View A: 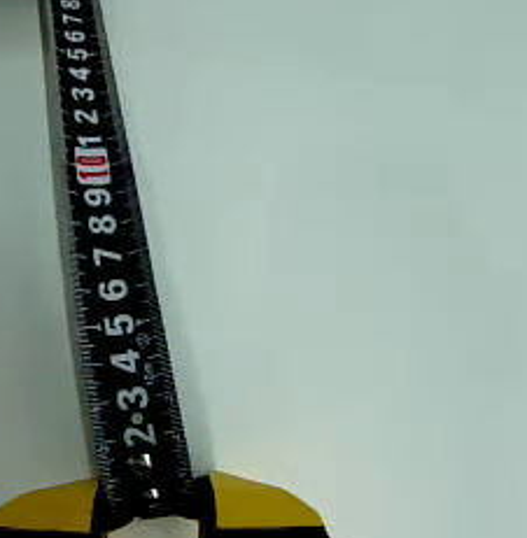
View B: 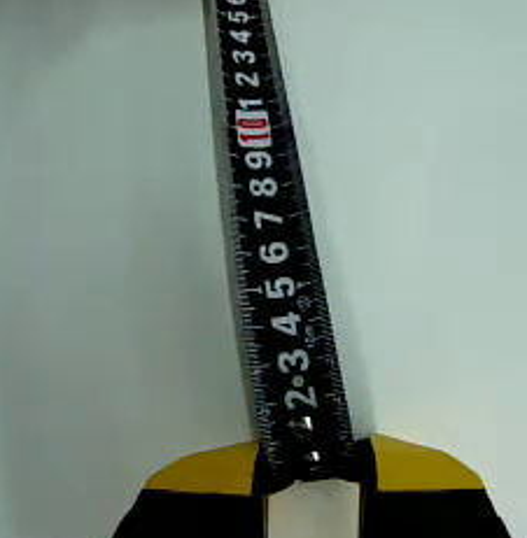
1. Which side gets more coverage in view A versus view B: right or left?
Right.
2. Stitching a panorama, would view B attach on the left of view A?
Yes.
